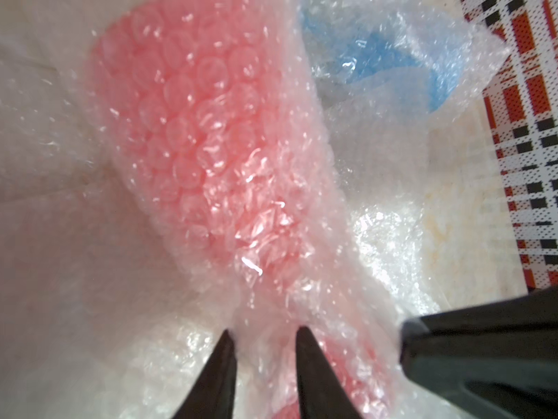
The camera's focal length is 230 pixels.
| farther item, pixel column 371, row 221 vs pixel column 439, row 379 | Pixel column 371, row 221. |
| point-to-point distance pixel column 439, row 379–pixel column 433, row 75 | 20.9 centimeters. |
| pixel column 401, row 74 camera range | 19.2 centimeters. |
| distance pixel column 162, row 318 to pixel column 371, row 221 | 18.8 centimeters. |
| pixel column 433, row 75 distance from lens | 19.9 centimeters. |
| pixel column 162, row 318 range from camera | 12.9 centimeters. |
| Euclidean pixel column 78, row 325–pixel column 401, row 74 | 26.2 centimeters. |
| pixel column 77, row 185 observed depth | 11.4 centimeters. |
